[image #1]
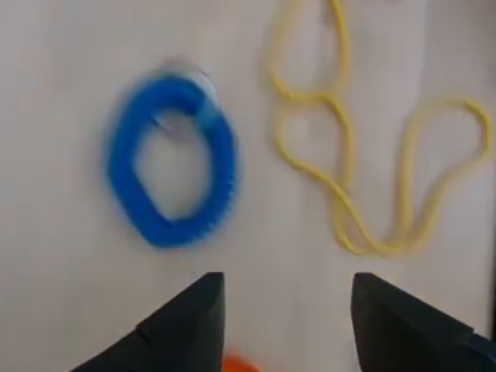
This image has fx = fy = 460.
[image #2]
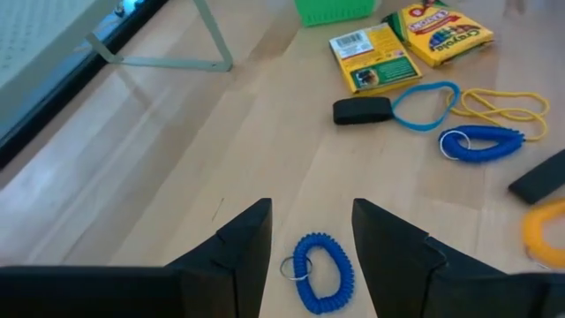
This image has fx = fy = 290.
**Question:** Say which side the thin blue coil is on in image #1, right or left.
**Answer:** Left

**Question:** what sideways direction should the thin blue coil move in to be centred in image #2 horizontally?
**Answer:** Left

